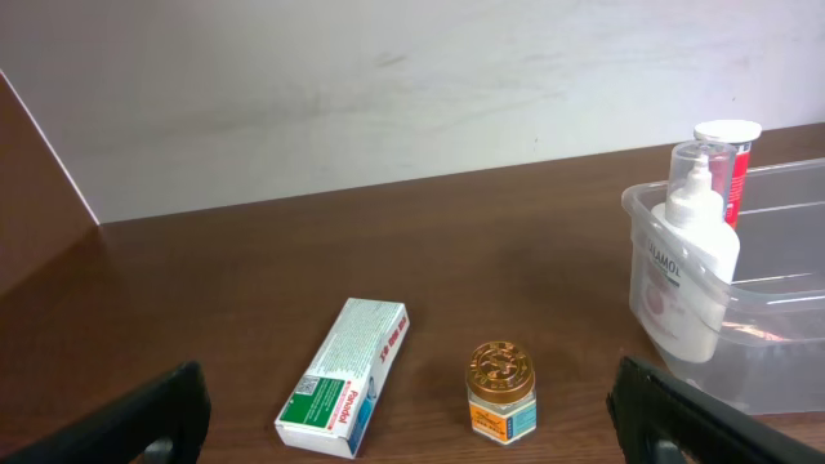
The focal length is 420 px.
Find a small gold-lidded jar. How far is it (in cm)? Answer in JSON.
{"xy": [499, 371], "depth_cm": 23.8}
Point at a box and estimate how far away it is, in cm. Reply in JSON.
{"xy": [322, 420], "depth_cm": 25.1}
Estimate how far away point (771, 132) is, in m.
0.57
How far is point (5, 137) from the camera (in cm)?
55.7
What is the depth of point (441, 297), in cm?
38.2
